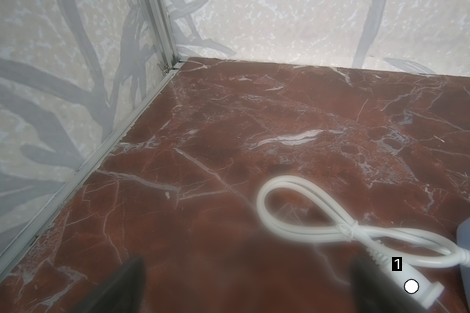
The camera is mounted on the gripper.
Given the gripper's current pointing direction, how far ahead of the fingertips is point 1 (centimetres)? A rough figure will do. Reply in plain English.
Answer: Something like 2 centimeters.
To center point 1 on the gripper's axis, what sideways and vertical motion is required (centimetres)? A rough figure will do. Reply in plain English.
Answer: Slide 11 centimeters to the right and 5 centimeters down.
